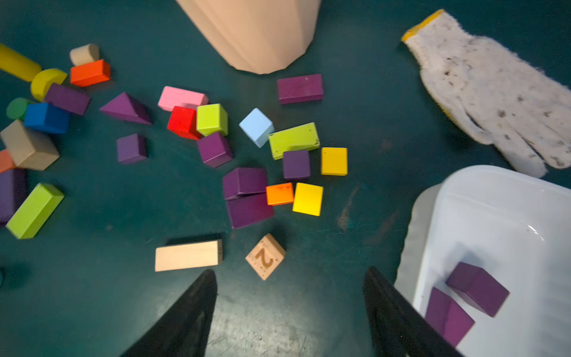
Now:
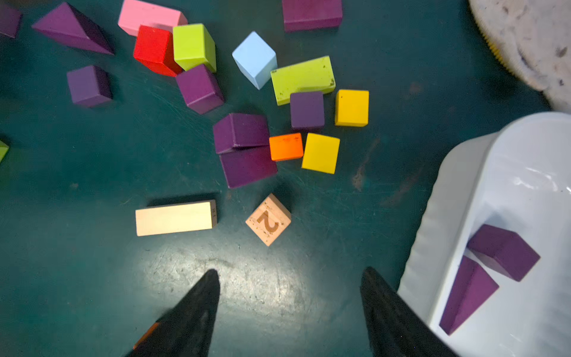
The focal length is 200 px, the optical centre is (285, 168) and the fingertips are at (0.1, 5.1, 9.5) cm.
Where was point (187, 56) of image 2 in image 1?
[206, 126]
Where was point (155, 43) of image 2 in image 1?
[184, 117]
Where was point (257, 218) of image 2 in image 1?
[256, 255]
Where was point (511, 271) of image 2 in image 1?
[484, 305]
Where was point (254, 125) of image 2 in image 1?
[255, 176]
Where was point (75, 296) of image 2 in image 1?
[96, 329]
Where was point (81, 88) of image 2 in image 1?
[126, 151]
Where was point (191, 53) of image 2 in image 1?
[209, 124]
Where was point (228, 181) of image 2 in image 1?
[232, 223]
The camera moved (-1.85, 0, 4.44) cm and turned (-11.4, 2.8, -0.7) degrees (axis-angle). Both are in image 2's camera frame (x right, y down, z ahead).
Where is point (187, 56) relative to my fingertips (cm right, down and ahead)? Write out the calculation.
In image 1: (206, 126)
Lens distortion: small, but non-square pixels can throw off triangulation
Depth by eye: about 18.6 cm
Right of the camera: about -9.1 cm
Down from the camera: about -9.7 cm
From the fingertips = (right, down, depth) - fingertips = (-9.1, -9.7, 18.6) - (0.1, 5.1, 9.5) = (-9.2, -14.8, 9.1) cm
Would the fingertips close on that exact spot? no
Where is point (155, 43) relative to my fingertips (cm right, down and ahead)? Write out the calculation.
In image 1: (184, 117)
Lens distortion: small, but non-square pixels can throw off triangulation
Depth by eye: about 18.6 cm
Right of the camera: about -12.1 cm
Down from the camera: about -10.9 cm
From the fingertips = (right, down, depth) - fingertips = (-12.1, -10.9, 18.6) - (0.1, 5.1, 9.5) = (-12.2, -16.0, 9.1) cm
Would the fingertips close on that exact spot? no
